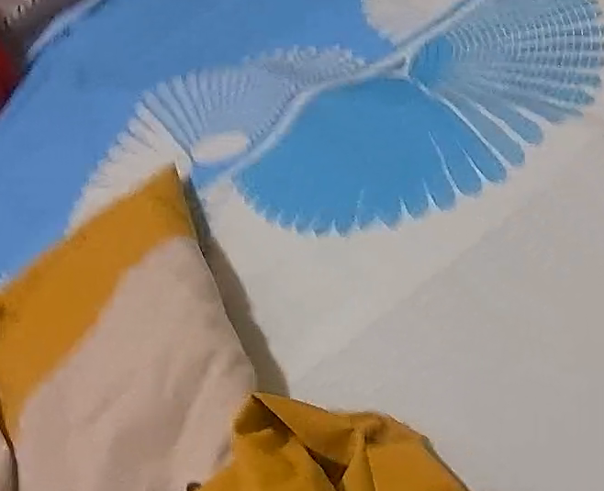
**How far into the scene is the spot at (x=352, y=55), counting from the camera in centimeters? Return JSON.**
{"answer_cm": 47.4}

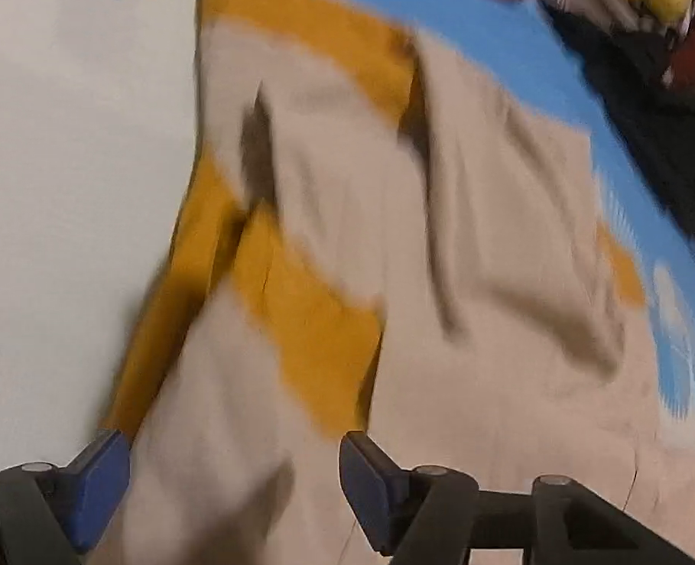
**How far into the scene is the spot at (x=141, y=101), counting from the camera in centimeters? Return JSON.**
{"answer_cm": 27.5}

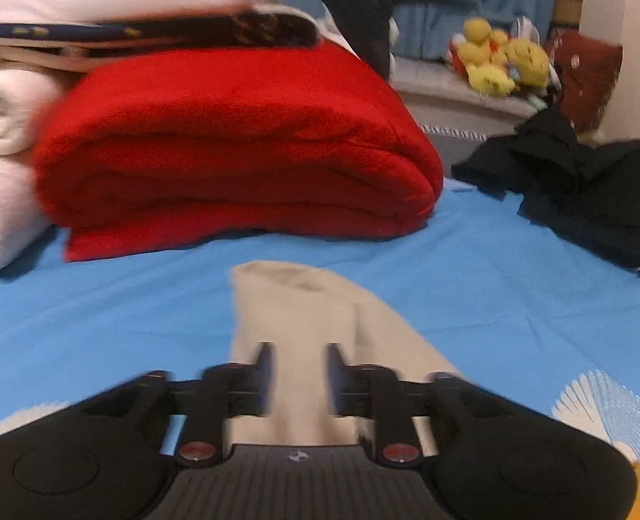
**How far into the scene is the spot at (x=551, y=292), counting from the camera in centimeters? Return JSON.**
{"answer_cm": 45.3}

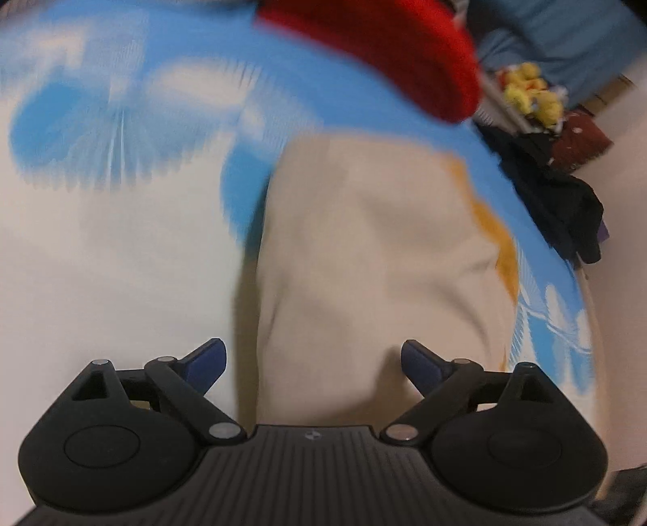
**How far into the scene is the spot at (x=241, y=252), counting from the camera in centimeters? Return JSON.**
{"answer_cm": 24.5}

